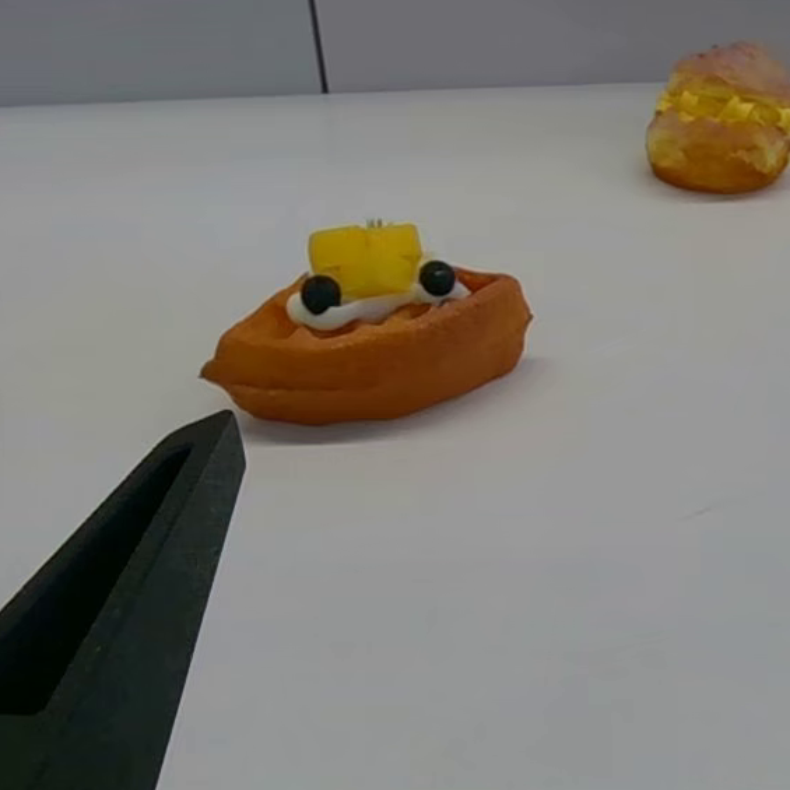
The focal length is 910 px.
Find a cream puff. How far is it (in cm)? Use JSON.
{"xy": [723, 119], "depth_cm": 45.7}
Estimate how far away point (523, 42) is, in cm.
61.0
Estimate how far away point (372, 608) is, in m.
0.28
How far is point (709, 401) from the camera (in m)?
0.35
